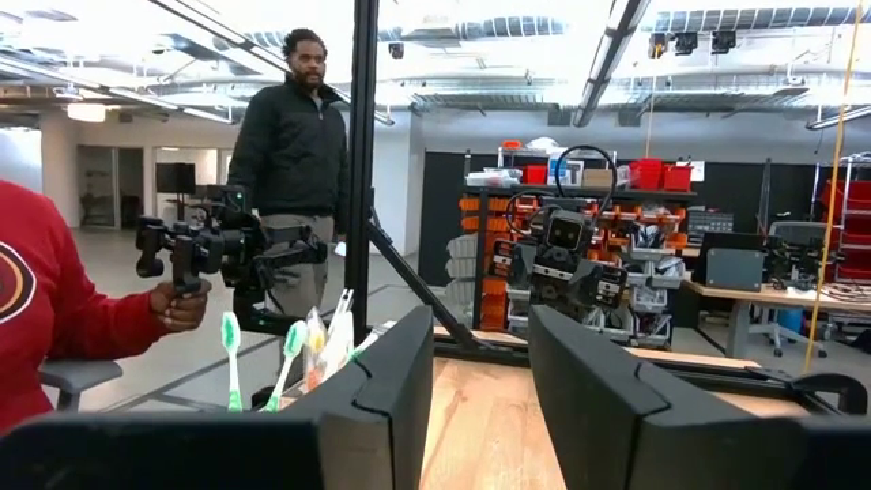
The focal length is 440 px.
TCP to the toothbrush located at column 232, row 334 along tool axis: 22.3 centimeters
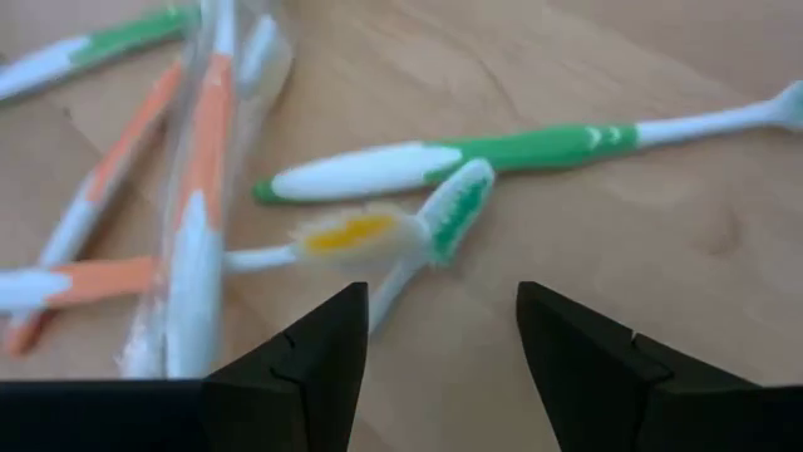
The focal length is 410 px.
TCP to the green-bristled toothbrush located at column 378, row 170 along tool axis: 2.6 centimeters
